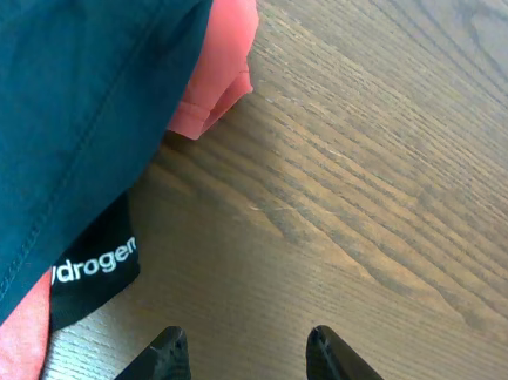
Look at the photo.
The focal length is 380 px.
Quick check: fingertips to the navy cloth at (28, 87), along the approach axis, how far? In inches, please.
3.5 inches in the pointing direction.
Left of the end effector or right of it, where's the navy cloth at (28, 87)?
Left, as far as I can tell.
wrist camera vertical offset from the gripper's centerline to the navy cloth at (28, 87)
In inches, please.
Just 2.0 inches up.
